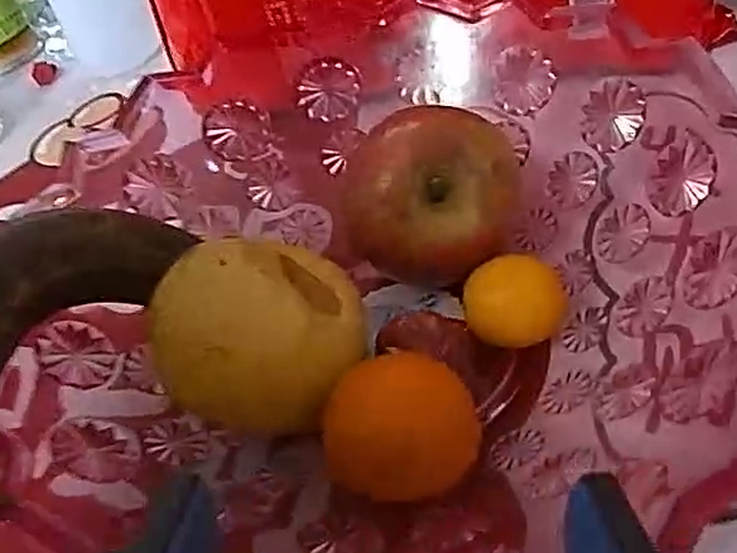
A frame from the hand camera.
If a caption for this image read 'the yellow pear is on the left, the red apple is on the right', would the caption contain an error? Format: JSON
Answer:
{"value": "no"}
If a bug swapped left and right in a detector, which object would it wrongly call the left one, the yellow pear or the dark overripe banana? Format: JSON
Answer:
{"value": "the yellow pear"}
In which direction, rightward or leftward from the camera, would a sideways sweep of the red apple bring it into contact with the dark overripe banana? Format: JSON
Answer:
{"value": "leftward"}
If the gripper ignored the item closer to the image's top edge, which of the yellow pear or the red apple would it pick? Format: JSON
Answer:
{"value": "the yellow pear"}
